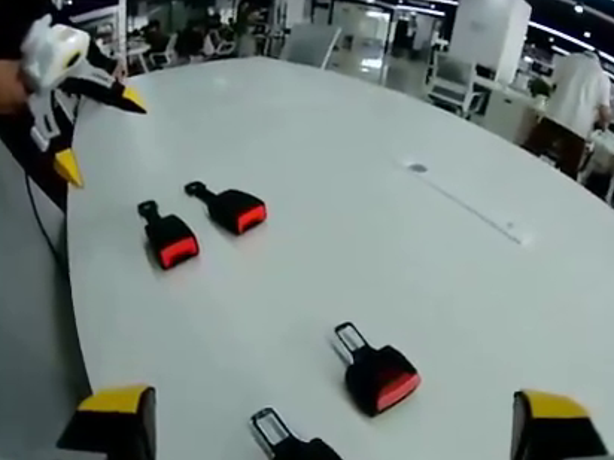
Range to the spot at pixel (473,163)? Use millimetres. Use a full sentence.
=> The spot at pixel (473,163) appears at a camera distance of 664 mm.
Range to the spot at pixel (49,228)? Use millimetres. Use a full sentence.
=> The spot at pixel (49,228) appears at a camera distance of 346 mm.
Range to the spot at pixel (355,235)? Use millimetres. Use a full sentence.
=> The spot at pixel (355,235) appears at a camera distance of 401 mm.
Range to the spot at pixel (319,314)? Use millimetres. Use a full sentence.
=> The spot at pixel (319,314) appears at a camera distance of 298 mm.
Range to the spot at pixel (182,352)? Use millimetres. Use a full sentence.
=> The spot at pixel (182,352) appears at a camera distance of 252 mm.
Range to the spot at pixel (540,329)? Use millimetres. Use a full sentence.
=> The spot at pixel (540,329) appears at a camera distance of 290 mm.
